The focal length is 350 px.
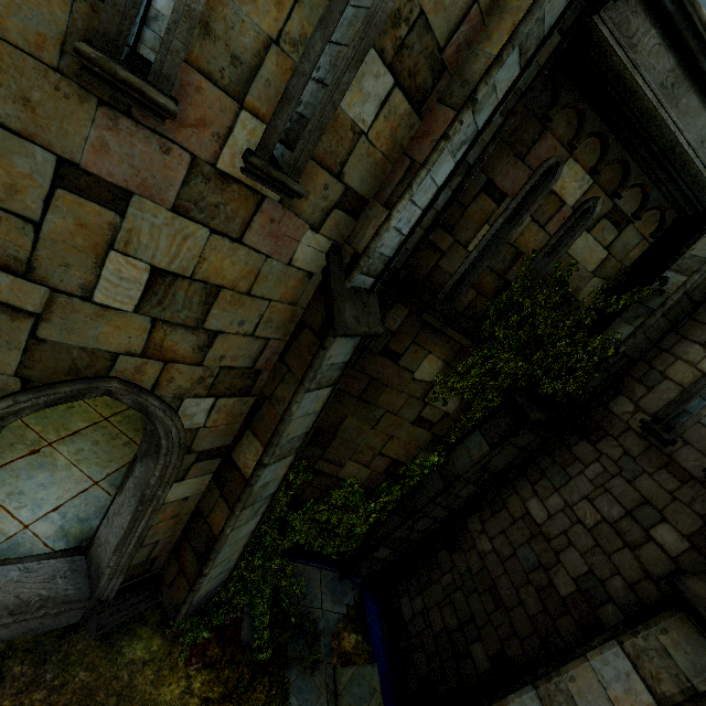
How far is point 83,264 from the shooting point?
2.57 meters

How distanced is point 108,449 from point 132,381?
4.91 m

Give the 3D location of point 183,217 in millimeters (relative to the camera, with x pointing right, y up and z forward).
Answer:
(-1292, 1031, 2693)

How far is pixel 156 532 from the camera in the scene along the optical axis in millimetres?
4836

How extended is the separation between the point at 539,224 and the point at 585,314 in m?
2.29

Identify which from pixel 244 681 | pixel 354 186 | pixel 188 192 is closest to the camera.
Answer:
pixel 188 192

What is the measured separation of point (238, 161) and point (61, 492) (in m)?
6.39

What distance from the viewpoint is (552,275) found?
18.7 ft

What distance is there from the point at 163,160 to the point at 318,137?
3.78 feet

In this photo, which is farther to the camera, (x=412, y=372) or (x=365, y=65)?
(x=412, y=372)

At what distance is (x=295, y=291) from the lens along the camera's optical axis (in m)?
3.79

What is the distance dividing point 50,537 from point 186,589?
2.25 m

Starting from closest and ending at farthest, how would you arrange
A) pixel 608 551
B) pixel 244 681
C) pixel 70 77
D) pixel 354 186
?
pixel 70 77 < pixel 354 186 < pixel 608 551 < pixel 244 681

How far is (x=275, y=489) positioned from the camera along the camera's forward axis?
5.24 m

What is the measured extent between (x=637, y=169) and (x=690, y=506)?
468 cm

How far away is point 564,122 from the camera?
4789 mm

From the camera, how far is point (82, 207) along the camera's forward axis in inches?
94.2

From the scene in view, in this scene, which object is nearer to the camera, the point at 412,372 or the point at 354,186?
the point at 354,186

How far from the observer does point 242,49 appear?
2.25 meters

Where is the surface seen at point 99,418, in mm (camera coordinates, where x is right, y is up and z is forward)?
(-5278, -1368, 7359)

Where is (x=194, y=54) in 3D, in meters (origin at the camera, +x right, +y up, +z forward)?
(-0.98, 1.84, 2.18)

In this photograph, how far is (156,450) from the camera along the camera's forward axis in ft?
13.5

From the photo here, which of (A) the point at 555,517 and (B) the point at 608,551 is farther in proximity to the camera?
(A) the point at 555,517
